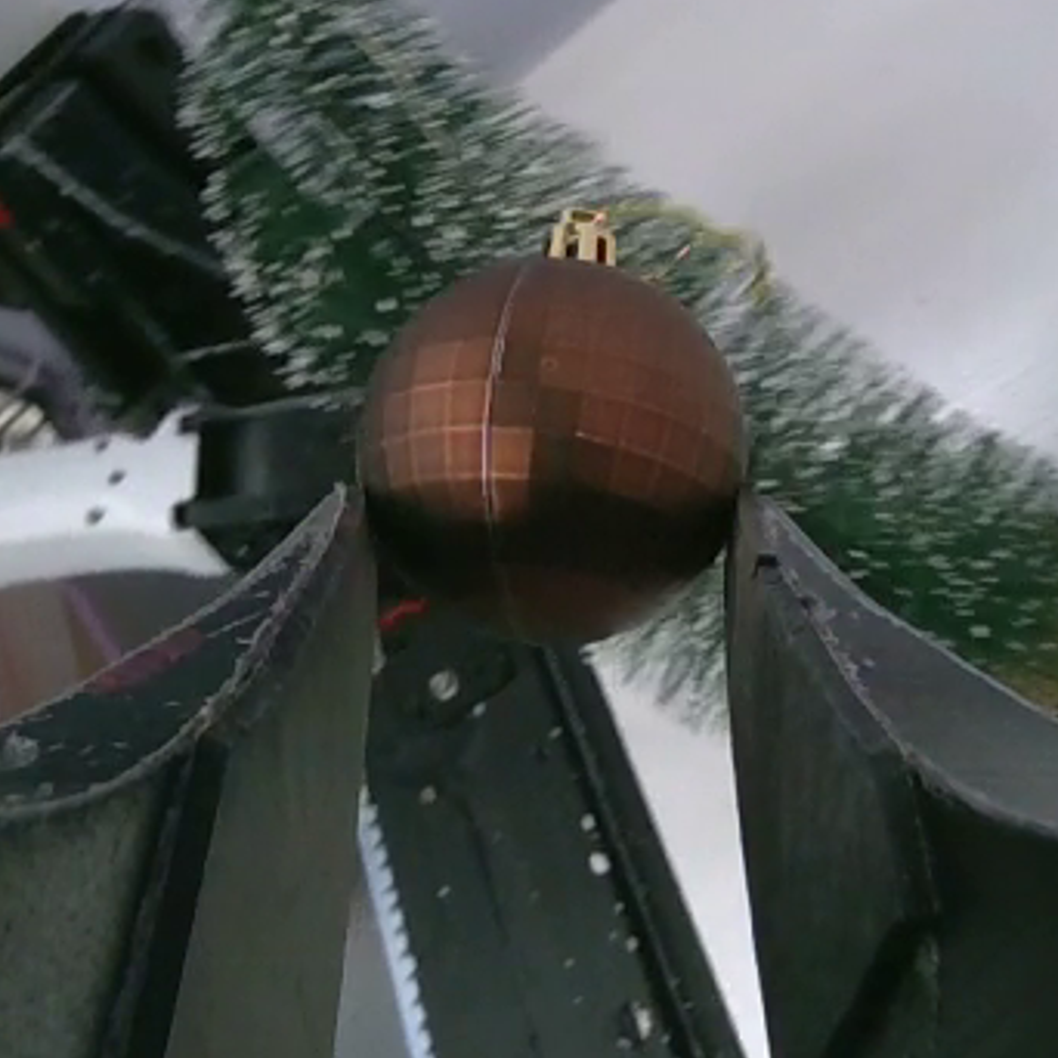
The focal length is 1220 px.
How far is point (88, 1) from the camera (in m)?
0.70
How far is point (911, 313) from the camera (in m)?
0.55
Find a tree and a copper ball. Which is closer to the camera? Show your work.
Tree: at (375, 174), depth ≈ 24.5 cm
Copper ball: at (552, 447), depth ≈ 13.0 cm
Depths: 13.0 < 24.5
Closer: copper ball
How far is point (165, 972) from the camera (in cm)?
6.5
